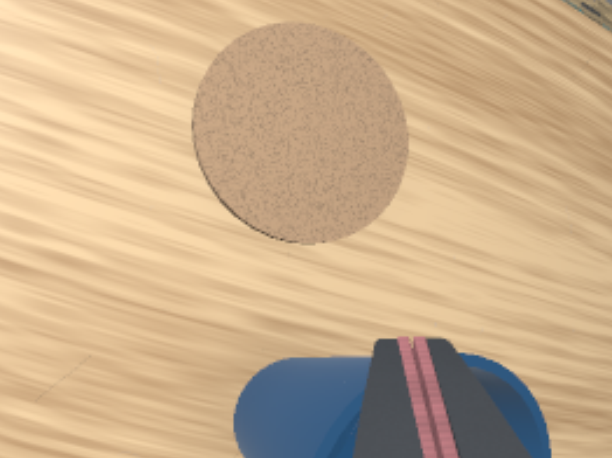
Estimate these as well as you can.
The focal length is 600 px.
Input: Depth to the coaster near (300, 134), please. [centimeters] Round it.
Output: About 24 centimeters.
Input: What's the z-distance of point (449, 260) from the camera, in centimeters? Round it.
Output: It's roughly 26 centimeters from the lens.
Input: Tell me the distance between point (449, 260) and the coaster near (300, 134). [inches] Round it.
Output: Straight line: 3 inches.
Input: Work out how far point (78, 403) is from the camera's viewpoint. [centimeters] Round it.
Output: Looks like 20 centimeters.
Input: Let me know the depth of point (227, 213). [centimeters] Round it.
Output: Approximately 23 centimeters.
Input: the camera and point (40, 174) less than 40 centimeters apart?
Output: Yes
